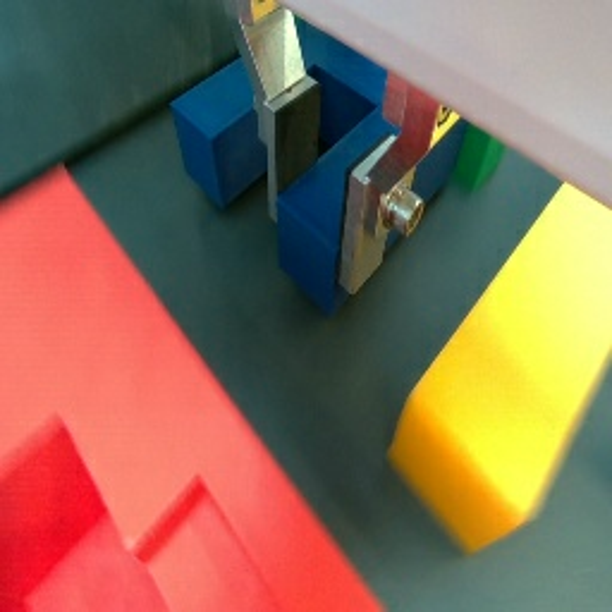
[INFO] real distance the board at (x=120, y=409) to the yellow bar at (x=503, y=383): 10.5 centimeters
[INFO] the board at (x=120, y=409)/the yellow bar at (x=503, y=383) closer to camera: the board
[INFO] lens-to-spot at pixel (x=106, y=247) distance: 11.1 centimeters
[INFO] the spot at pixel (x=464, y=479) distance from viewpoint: 10.5 centimeters
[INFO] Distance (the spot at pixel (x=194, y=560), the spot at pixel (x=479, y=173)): 18.9 centimeters
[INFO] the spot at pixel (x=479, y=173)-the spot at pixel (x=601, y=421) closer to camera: the spot at pixel (x=601, y=421)
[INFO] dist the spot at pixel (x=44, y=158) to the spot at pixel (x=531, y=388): 23.7 centimeters
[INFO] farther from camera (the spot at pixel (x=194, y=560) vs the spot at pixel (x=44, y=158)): the spot at pixel (x=44, y=158)
